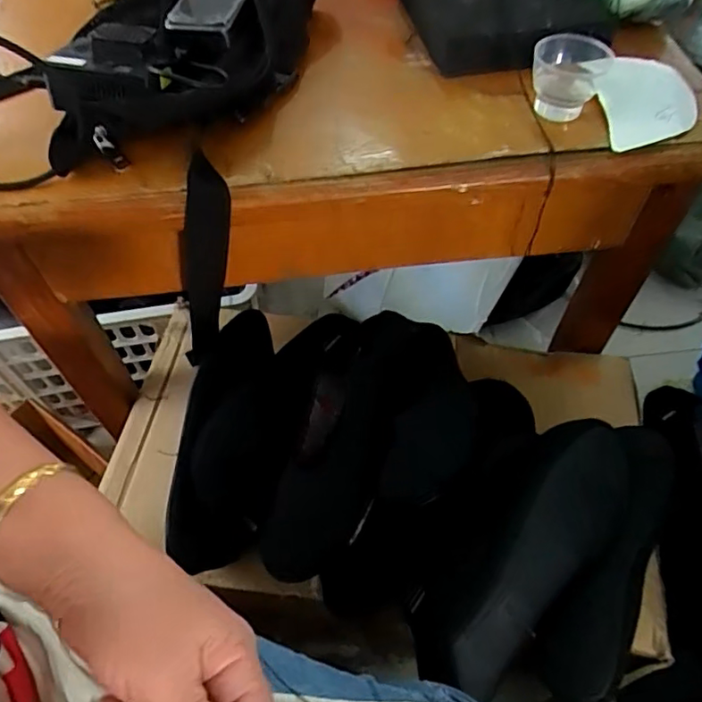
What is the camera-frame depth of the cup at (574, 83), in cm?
44.1
